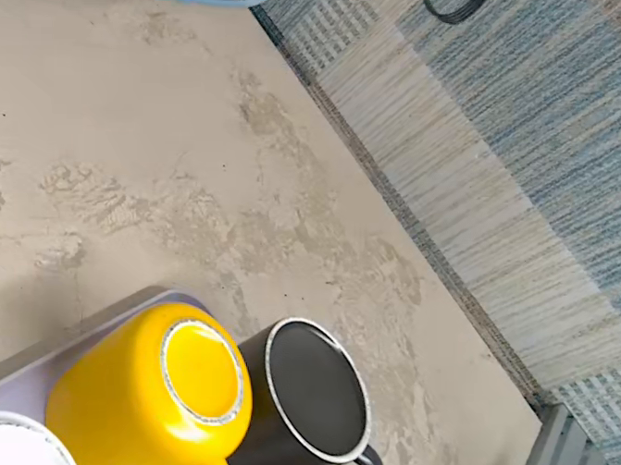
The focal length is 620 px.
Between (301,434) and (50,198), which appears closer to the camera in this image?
(301,434)

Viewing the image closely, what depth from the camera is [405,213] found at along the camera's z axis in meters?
0.835

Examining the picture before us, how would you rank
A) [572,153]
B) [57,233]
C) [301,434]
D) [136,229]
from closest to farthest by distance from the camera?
[301,434] → [57,233] → [136,229] → [572,153]

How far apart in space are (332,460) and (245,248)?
23.2 centimetres

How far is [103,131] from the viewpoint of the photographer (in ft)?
1.605

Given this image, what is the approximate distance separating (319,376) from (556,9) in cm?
48.4

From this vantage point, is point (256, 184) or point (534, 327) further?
point (534, 327)

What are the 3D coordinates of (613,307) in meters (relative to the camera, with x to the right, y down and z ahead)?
(0.287, 0.071, 0.769)

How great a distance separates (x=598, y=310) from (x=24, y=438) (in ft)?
2.184

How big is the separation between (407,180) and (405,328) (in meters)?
0.214

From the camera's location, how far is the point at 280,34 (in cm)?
84.8

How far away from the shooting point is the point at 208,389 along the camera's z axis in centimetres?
31.0

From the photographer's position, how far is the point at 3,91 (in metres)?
0.430

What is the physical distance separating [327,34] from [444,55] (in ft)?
0.464

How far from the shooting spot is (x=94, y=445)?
31.0 cm

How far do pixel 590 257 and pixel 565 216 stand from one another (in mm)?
46

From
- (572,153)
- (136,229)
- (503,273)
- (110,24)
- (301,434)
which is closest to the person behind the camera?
(301,434)

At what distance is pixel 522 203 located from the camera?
2.548 ft

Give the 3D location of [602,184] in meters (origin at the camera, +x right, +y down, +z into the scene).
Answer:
(0.267, -0.045, 0.739)

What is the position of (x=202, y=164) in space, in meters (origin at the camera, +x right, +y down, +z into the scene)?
(-0.100, -0.059, 0.564)

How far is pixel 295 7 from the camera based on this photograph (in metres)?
0.825

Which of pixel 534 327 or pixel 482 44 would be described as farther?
pixel 534 327

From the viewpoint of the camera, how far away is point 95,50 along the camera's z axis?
0.533 m
